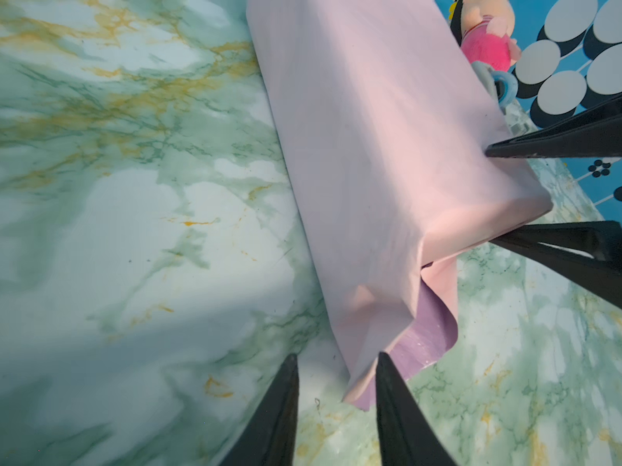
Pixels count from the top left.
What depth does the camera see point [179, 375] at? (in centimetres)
About 11.4cm.

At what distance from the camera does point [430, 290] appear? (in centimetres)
About 18.3cm.

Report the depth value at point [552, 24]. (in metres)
About 0.453m.

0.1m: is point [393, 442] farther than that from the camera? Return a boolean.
False

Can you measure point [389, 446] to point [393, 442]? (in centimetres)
About 0.6cm.

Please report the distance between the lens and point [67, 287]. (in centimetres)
About 11.2cm.

